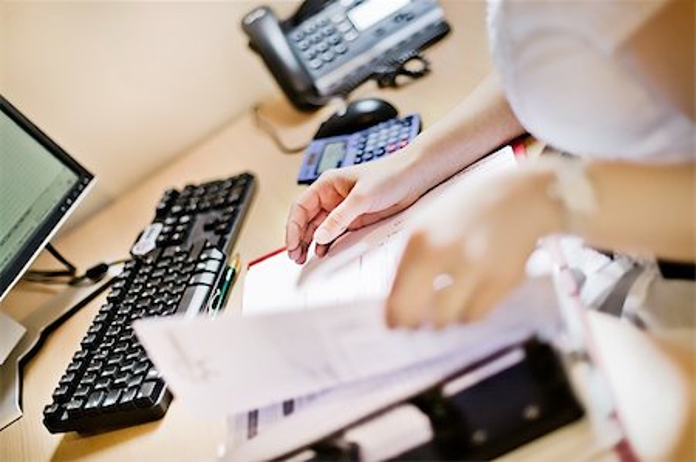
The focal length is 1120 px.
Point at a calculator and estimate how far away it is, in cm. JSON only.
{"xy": [358, 147], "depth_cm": 130.3}
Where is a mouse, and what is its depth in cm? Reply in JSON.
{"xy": [358, 116], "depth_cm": 136.2}
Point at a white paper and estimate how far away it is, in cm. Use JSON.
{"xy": [305, 351], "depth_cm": 86.8}
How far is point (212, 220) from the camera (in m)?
1.306
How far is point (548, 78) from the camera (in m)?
0.902
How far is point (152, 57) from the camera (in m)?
1.540
